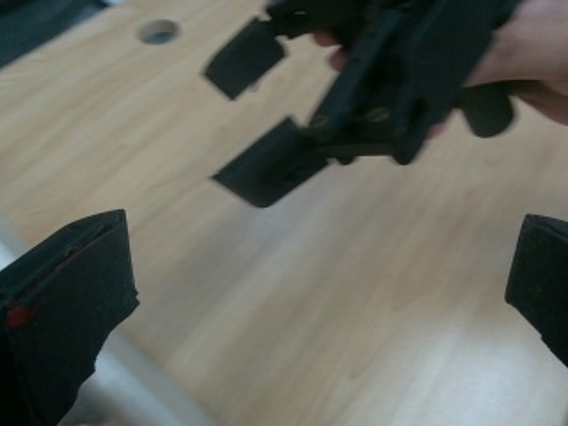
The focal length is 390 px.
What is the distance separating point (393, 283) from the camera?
0.298m

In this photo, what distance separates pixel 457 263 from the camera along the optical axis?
0.306 meters

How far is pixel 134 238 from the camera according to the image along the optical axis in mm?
317

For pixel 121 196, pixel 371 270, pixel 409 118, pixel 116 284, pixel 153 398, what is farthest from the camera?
pixel 121 196

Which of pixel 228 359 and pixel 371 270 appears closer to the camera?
pixel 228 359

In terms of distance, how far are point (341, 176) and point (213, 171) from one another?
0.116m

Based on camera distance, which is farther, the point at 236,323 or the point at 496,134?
the point at 236,323

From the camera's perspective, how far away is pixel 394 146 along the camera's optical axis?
0.118 meters

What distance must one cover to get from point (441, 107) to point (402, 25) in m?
0.029

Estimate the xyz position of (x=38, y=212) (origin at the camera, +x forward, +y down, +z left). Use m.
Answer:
(0.328, -0.001, 0.211)

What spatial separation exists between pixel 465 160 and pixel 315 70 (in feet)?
0.611

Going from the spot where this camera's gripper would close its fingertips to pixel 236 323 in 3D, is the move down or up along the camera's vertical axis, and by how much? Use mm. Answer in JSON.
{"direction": "down", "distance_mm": 74}

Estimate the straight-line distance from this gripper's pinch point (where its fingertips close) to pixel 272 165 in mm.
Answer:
37

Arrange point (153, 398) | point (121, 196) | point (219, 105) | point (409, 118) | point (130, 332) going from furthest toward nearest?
point (219, 105) → point (121, 196) → point (130, 332) → point (153, 398) → point (409, 118)

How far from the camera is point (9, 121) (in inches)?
15.08

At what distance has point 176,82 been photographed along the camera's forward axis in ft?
1.356

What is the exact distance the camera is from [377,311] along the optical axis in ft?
0.941

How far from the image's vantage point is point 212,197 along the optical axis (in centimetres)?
33.7

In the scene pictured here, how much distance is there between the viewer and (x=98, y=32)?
1.500 feet

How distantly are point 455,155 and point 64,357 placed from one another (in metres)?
0.367

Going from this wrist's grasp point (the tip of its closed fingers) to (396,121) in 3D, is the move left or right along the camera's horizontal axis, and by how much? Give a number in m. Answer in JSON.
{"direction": "right", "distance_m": 0.024}

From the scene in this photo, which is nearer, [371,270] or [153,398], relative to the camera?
[153,398]

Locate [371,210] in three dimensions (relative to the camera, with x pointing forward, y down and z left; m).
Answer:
(0.332, -0.002, -0.076)

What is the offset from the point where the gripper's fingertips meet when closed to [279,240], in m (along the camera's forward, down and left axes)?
(0.203, 0.015, 0.013)

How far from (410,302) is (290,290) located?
9.1cm

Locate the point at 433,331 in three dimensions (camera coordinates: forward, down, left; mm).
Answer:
(279, 86, -109)

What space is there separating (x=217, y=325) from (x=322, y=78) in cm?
28.0
